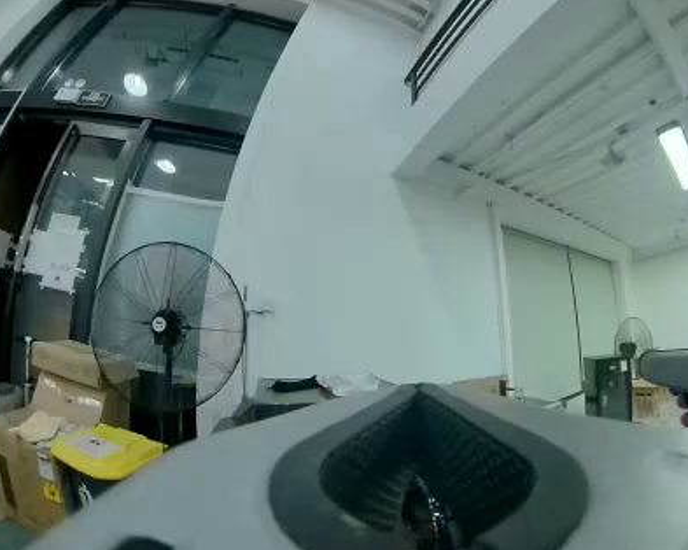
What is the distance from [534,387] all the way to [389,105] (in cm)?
323.8

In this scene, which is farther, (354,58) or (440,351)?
(354,58)

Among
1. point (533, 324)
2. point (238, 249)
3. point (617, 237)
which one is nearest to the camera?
point (238, 249)

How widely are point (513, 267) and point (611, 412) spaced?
179.4 cm

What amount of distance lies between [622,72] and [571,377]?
3294mm

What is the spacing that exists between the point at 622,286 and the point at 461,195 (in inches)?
160.53

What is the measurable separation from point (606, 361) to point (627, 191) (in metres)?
2.02

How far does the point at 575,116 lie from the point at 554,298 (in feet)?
7.16

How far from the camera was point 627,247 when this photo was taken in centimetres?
321.1

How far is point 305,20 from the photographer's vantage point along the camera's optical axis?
2.16 metres

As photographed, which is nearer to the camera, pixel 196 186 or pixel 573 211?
pixel 196 186

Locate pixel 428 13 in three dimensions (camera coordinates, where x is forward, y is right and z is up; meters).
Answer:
(2.228, 0.823, 3.161)

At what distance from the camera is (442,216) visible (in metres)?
2.12

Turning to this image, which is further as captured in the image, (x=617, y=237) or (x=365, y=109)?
(x=617, y=237)

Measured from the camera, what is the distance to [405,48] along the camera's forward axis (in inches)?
97.73

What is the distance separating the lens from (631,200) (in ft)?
6.46

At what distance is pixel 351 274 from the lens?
1.79 meters

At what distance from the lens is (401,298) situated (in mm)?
1863

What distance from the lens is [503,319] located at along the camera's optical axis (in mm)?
2064

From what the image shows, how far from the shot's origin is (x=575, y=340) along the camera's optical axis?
256.3cm

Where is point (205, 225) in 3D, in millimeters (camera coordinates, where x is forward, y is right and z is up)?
(1873, -1009, 345)

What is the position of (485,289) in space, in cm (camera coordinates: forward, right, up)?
(211.0, 124.2, -14.6)

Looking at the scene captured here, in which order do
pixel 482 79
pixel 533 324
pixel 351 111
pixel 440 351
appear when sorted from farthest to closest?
pixel 533 324 → pixel 351 111 → pixel 440 351 → pixel 482 79
